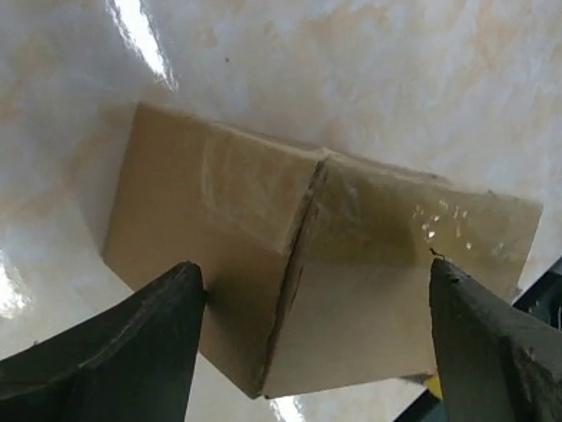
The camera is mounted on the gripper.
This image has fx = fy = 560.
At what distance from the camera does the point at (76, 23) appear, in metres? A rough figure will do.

It's about 0.18 metres away.

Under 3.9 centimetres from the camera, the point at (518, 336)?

no

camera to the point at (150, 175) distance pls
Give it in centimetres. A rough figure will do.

19 centimetres, roughly.

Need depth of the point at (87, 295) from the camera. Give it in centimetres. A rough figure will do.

21 centimetres from the camera.

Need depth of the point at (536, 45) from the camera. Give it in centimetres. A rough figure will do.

34 centimetres or so.

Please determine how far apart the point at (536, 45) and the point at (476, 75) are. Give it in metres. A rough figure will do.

Straight line: 0.06 metres.

